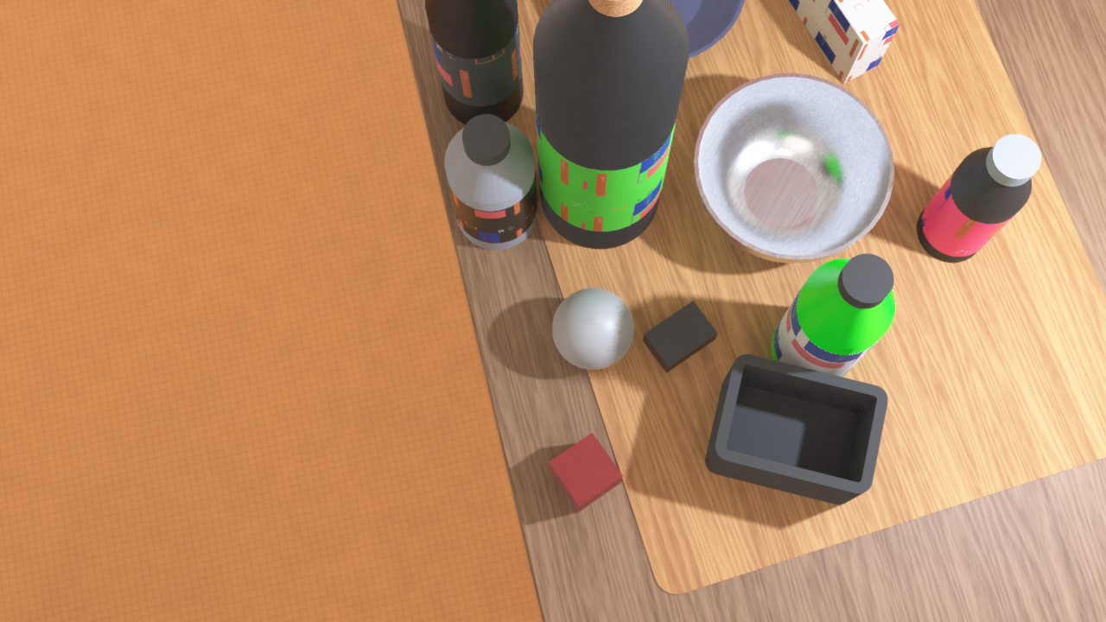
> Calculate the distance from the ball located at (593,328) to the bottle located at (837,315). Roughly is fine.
7 inches.
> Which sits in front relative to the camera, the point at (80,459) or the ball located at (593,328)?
The ball located at (593,328).
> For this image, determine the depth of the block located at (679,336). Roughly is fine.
35 inches.
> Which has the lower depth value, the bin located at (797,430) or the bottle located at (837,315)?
The bottle.
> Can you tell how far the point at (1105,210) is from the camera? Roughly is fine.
37 inches.
